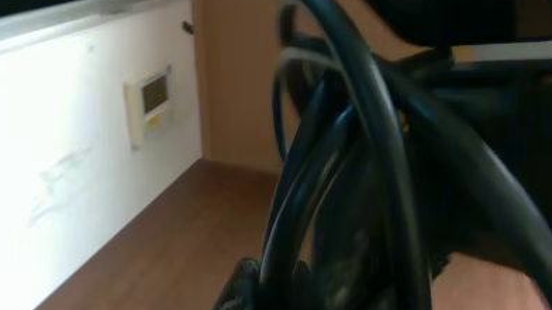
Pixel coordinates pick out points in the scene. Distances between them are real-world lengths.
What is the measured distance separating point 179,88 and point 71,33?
0.30 metres

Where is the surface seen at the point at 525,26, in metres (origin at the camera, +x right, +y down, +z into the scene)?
(0.056, -0.029, 0.100)

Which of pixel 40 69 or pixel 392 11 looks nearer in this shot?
pixel 392 11

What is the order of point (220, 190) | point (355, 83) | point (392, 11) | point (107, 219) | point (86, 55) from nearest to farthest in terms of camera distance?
point (355, 83)
point (392, 11)
point (86, 55)
point (107, 219)
point (220, 190)

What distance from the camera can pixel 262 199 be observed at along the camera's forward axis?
92.5 centimetres

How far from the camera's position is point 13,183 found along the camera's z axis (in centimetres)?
59.2

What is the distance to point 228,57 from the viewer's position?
0.95m

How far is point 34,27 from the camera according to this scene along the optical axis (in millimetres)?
607

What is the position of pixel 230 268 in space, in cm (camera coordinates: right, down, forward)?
(-7.4, 18.1, 75.2)

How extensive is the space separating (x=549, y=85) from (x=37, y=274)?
2.326 ft

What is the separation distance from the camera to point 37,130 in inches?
24.04

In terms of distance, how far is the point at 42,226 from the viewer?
2.149 feet

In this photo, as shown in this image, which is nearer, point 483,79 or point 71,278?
point 483,79

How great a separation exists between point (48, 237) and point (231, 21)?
514 millimetres

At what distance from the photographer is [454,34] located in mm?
113

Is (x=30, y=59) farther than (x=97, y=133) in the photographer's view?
No

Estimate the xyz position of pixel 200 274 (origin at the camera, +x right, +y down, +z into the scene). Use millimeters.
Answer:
(-119, 187, 738)

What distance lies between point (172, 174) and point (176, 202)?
77mm

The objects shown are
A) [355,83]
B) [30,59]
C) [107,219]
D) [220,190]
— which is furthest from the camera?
[220,190]

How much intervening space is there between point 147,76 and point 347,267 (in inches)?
29.44

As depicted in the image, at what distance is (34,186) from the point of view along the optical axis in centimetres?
62.4

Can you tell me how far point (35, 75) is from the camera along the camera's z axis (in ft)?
1.94

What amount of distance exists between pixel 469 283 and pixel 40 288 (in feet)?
2.11
